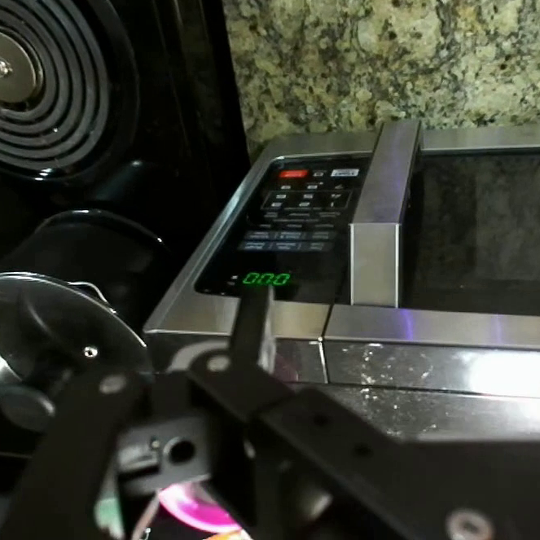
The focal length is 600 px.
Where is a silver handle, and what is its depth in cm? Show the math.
Position in the image: (384, 188)
Opposite edges: (356, 209), (402, 214)
Apparent size = √((402 - 356)² + (214 - 209)²) = 46 px
Real size ≈ 2.5 cm
Distance from the camera = focal length · real size / apparent size = 600 · 2.5 / 46 = 32.6 cm
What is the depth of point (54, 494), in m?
0.082
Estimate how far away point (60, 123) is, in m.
0.514
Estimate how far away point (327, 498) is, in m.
0.083
